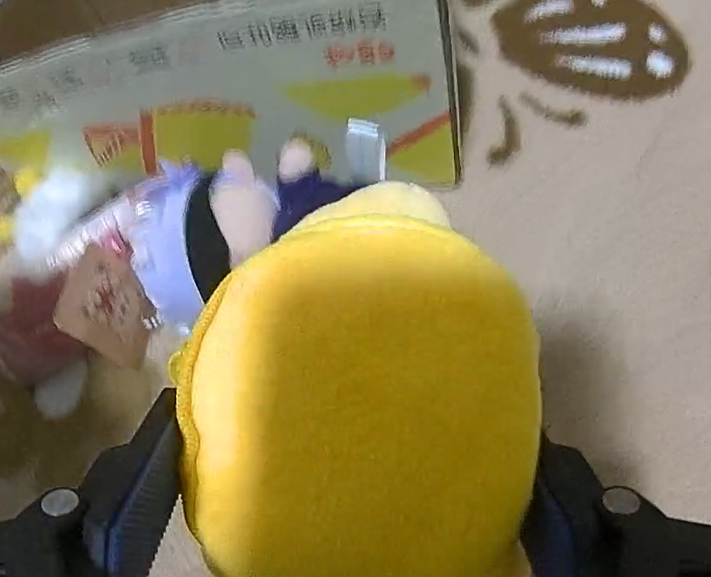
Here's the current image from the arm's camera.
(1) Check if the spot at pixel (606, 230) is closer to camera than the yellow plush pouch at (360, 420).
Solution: no
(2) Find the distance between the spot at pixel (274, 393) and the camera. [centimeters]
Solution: 9.1 cm
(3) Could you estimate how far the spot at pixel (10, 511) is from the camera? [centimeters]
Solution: 19.0 cm
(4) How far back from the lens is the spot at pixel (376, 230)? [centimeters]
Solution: 10.2 cm
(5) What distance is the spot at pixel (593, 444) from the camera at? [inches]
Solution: 6.6 in
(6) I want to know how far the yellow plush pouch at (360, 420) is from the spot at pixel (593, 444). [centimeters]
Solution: 11.9 cm
